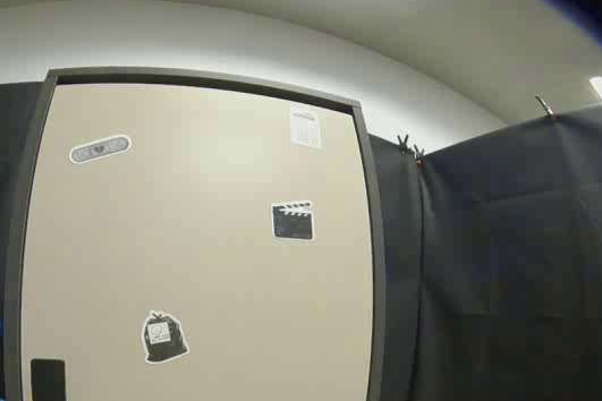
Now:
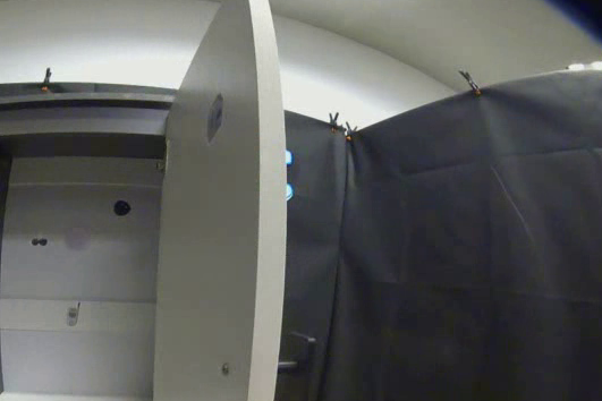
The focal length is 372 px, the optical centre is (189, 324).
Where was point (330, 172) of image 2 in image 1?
[405, 198]
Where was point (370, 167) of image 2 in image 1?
[446, 193]
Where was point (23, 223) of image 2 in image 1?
hidden
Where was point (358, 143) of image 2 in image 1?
[430, 168]
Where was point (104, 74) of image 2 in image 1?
hidden
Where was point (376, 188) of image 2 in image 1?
[455, 215]
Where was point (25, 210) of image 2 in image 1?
hidden
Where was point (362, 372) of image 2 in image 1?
out of view
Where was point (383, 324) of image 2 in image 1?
[474, 358]
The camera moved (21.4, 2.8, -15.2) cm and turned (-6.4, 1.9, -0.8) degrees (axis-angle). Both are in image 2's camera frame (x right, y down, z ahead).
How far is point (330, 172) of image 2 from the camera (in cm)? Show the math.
Match in image 1: (405, 198)
Lens distortion: too large to triangulate
Depth ~ 118.5 cm
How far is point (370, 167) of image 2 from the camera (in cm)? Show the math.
Match in image 1: (446, 193)
Lens distortion: too large to triangulate
Depth ~ 109.8 cm
